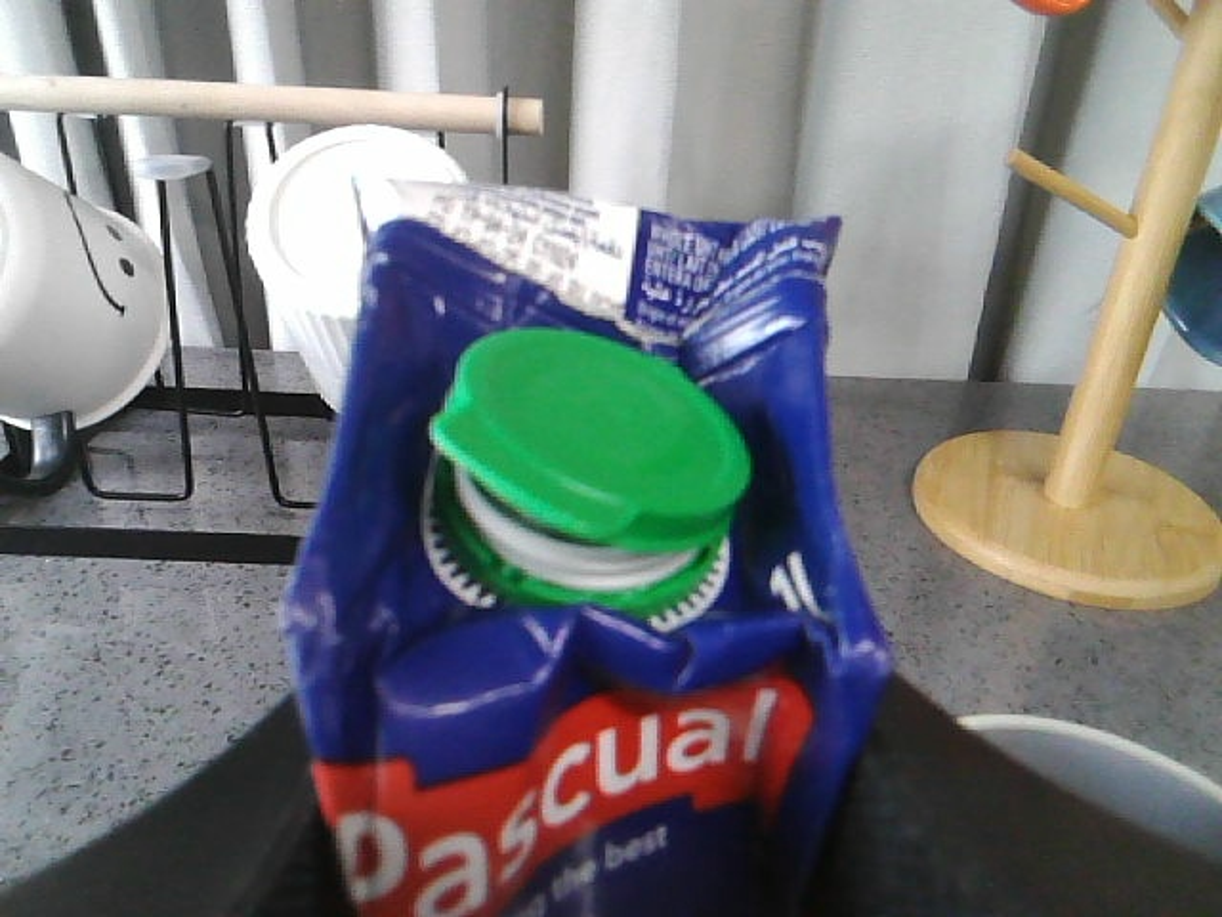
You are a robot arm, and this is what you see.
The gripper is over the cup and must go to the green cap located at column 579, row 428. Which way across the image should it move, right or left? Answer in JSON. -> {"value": "left"}
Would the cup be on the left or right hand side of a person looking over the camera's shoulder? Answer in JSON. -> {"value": "right"}
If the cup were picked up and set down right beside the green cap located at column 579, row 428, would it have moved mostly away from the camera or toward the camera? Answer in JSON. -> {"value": "toward the camera"}
